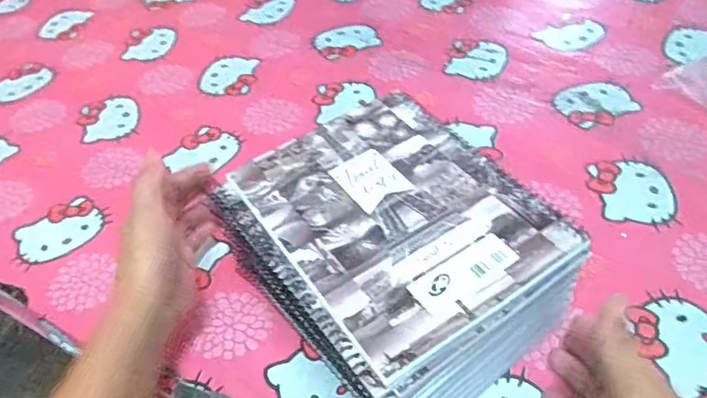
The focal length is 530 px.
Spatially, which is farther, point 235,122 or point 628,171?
point 235,122

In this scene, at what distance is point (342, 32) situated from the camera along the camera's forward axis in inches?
28.82

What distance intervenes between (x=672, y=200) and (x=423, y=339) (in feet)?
1.043

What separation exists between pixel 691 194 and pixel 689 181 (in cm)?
1.7

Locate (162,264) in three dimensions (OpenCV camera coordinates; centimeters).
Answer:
(-12.9, 4.7, 37.8)

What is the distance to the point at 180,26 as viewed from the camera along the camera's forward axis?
80.3 cm

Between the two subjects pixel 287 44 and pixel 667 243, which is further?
pixel 287 44

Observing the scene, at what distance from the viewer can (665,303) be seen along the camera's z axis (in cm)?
38.6

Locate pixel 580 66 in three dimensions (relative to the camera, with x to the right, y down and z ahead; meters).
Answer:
(0.261, -0.149, 0.606)

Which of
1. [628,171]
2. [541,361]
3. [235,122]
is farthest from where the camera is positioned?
[235,122]

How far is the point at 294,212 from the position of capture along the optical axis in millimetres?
352

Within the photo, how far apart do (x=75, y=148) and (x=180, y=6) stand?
31.3cm

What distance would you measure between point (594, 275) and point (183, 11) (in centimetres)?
69.1

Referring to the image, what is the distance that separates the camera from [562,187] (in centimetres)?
48.4

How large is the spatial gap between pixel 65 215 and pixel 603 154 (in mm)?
534

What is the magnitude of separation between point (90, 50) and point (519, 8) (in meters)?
0.581

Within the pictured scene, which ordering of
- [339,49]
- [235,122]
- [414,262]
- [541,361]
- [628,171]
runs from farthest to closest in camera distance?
[339,49] > [235,122] > [628,171] > [541,361] > [414,262]

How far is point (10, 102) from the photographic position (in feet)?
2.391

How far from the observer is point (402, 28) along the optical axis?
0.723m

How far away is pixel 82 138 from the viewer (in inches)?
25.52

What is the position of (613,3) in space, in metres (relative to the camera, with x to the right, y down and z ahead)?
(0.338, -0.250, 0.691)

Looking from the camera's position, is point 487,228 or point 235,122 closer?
point 487,228

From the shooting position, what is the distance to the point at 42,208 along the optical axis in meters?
0.571
